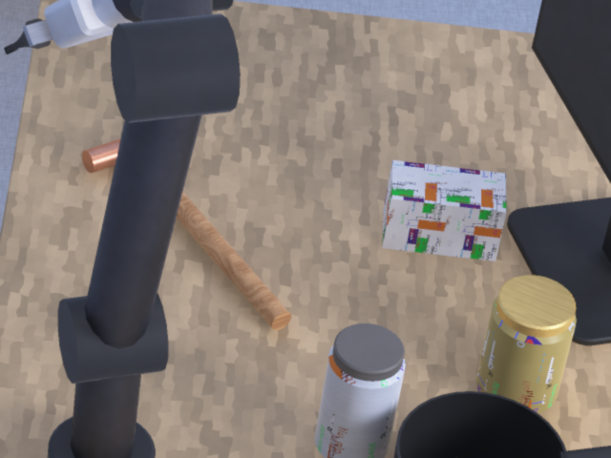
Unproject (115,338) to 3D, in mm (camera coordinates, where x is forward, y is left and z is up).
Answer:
(2398, 175, -101)

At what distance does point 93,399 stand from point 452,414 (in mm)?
374

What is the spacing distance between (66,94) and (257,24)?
0.912 ft

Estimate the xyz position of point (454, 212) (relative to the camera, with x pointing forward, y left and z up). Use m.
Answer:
(2.832, -0.163, 0.018)

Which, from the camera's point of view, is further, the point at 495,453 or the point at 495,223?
the point at 495,223

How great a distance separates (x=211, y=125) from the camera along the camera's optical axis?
2997mm

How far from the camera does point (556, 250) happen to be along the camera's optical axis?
9.476ft

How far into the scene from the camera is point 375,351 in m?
2.543

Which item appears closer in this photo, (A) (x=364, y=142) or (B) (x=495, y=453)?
(B) (x=495, y=453)

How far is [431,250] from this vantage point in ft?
9.416

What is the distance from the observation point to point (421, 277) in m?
2.844

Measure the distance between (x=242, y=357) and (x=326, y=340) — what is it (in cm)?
9.6

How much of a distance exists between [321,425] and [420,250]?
1.113 ft

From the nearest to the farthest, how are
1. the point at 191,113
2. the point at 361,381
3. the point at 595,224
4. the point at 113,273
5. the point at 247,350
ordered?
the point at 191,113
the point at 113,273
the point at 361,381
the point at 247,350
the point at 595,224

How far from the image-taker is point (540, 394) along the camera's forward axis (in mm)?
2678

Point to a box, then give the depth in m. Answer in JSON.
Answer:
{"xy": [444, 210], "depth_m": 2.831}

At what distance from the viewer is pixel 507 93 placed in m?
3.106

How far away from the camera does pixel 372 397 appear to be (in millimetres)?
2541
